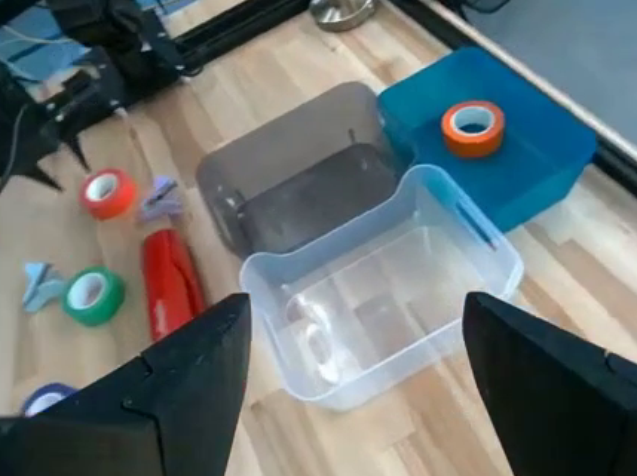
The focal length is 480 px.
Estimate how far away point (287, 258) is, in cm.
43.6
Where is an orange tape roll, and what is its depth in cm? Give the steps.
Position in the image: (477, 114)
Endpoints: (443, 129), (504, 129)
Size in pixels = 504 - 443 = 61 px
Actual size ≈ 6.1 cm
Depth = focal length * actual size / size in pixels = 480 * 6.1 / 61 = 48.0 cm
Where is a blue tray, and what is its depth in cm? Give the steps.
Position in the image: (553, 140)
Endpoints: (403, 80), (565, 193)
Size in pixels = sqrt((565 - 403)^2 + (193 - 80)^2) = 198 px
Actual size ≈ 19.8 cm
Depth = focal length * actual size / size in pixels = 480 * 19.8 / 198 = 48.0 cm
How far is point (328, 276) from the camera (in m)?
0.477
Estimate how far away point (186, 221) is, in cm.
56.4
